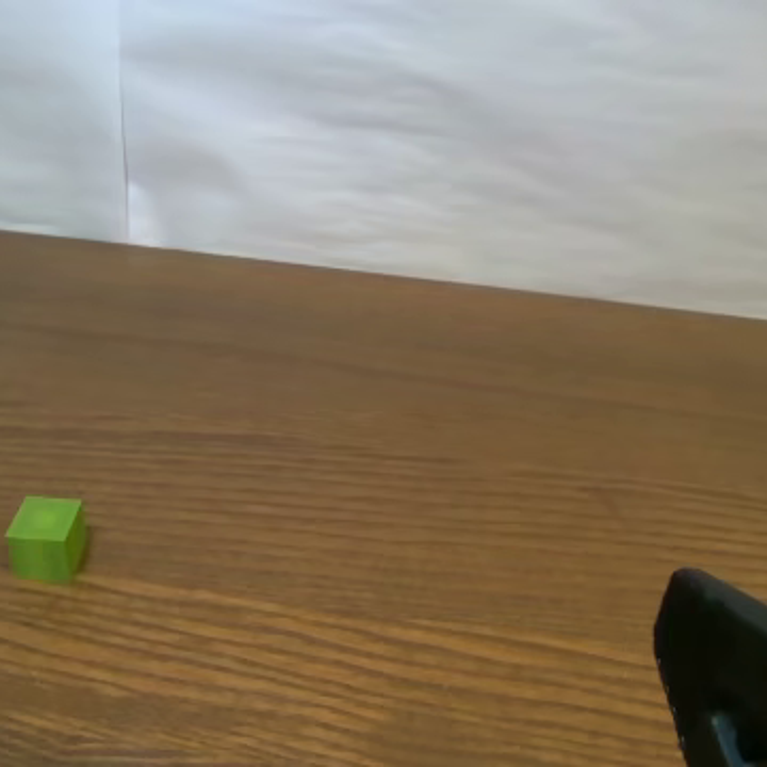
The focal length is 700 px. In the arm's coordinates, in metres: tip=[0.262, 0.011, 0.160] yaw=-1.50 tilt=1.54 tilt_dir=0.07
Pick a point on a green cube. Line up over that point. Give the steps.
Green cube: pixel (47, 531)
Where the gripper would land: below the image
Error right in the image ~ -0.110 m
Error up in the image ~ 0.162 m
Image right, in the arm's axes = (cos(yaw), sin(yaw)) = (cos(-1.50), sin(-1.50)) = (0.071, -0.997)
Image up, in the arm's axes = (-sin(yaw), cos(yaw)) = (0.997, 0.071)
Move = error right * image right + error up * image up = -0.110 * (0.071, -0.997) + 0.162 * (0.997, 0.071) = (0.154, 0.121) m
New position = tip + move = (0.262, 0.011) + (0.154, 0.121) = (0.416, 0.132) m
Distance to move = sqrt(0.154**2 + 0.121**2) = 0.196 m
Lined up to begin with (within 0.02 m)? 0.196 >= 0.02, so no
